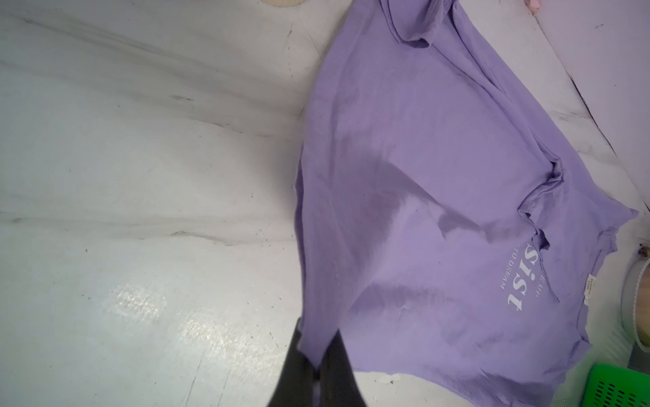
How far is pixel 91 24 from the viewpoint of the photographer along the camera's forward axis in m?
0.174

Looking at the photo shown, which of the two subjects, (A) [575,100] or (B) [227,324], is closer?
(B) [227,324]

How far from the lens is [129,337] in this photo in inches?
7.23

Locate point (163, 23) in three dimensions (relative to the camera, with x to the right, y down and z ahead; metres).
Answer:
(-0.131, -0.138, 0.190)

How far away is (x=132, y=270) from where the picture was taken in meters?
0.184

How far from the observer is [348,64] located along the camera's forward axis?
0.242 meters

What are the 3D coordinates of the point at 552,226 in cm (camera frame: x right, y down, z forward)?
(37.5, 3.9, 36.7)

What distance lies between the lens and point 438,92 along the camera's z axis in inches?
11.26

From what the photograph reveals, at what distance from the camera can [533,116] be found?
0.339 m

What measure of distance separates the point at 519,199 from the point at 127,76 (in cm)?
49.4

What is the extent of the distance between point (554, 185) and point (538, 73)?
0.553 feet

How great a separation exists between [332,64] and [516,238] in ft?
1.134

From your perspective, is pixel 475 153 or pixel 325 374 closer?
pixel 325 374

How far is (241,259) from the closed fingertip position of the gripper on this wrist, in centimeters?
13.8

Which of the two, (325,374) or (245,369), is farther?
(245,369)

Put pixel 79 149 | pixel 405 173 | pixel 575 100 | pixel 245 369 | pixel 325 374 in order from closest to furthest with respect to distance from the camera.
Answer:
1. pixel 325 374
2. pixel 79 149
3. pixel 245 369
4. pixel 405 173
5. pixel 575 100

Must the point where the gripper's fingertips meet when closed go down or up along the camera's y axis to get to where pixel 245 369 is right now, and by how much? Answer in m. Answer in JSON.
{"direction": "down", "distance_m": 0.098}

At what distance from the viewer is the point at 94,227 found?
6.92 inches

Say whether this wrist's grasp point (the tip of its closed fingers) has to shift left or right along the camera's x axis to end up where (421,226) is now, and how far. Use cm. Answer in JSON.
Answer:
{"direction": "right", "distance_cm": 12.0}

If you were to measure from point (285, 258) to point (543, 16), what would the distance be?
507mm

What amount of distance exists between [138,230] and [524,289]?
504 millimetres

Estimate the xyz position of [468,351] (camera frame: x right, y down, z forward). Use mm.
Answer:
(199, 190, 306)

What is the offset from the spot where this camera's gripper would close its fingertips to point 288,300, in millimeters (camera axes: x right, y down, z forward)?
(-31, 43, 133)

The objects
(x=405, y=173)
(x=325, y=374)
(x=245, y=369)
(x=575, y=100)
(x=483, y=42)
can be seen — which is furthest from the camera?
(x=575, y=100)

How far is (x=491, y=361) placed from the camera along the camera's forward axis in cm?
32.8

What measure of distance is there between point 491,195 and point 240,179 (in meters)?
0.336

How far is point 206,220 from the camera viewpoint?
0.203 m
